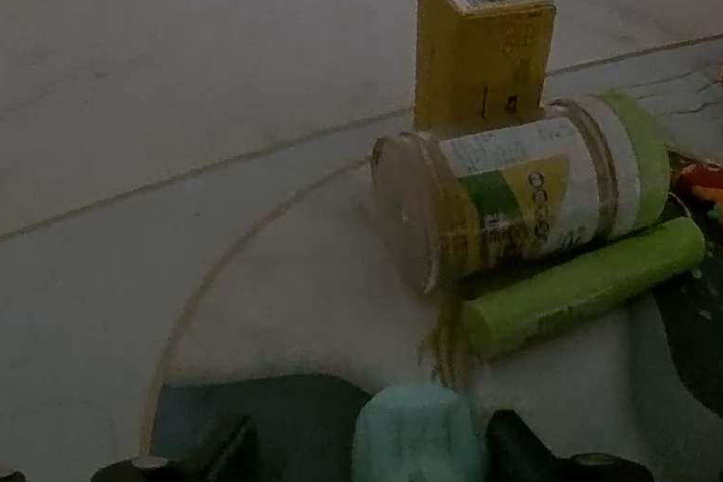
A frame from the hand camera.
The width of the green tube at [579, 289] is 1.7 cm.
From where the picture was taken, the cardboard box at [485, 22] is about 18.3 cm away.
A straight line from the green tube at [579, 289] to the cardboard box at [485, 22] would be 7.7 cm long.
